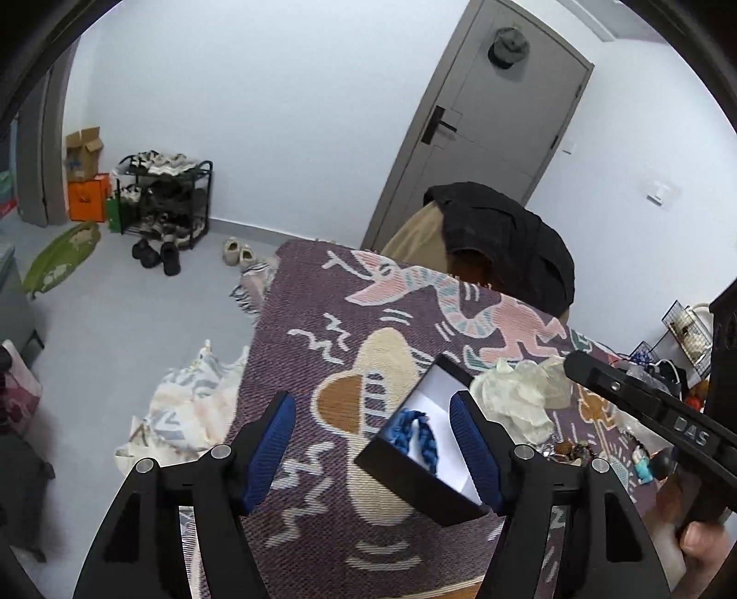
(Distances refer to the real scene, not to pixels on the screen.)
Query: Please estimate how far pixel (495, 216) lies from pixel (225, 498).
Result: 0.712 m
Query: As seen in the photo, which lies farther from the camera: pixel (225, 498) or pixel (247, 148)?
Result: Pixel (247, 148)
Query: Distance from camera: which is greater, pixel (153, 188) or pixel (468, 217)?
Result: Pixel (153, 188)
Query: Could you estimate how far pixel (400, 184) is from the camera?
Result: 1.502 m
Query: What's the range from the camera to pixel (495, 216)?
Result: 0.607 m
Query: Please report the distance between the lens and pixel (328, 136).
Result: 1.285 m
